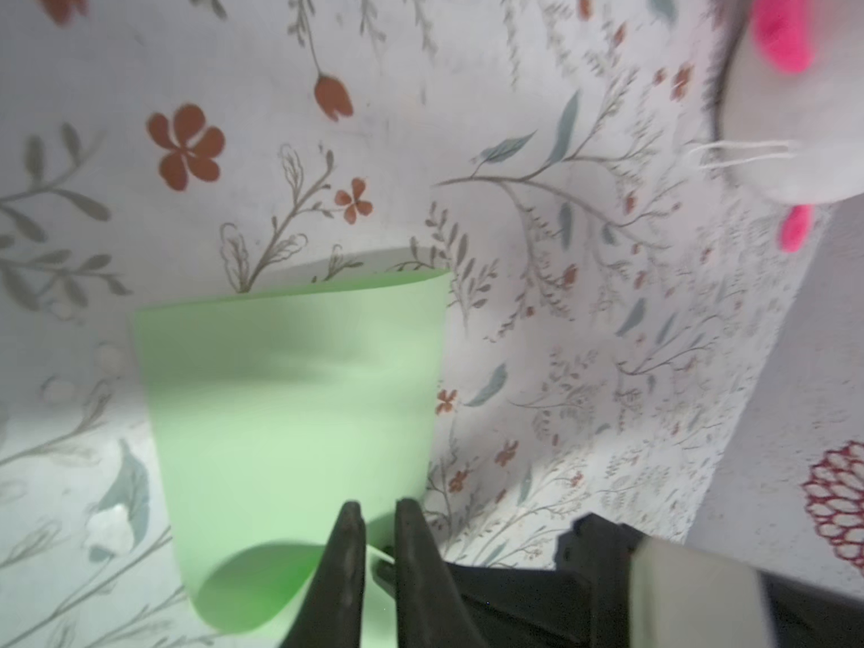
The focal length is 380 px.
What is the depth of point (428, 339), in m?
0.147
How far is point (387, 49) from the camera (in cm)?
10.6
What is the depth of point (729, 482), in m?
0.581
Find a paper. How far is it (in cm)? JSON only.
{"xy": [293, 382], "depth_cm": 11.9}
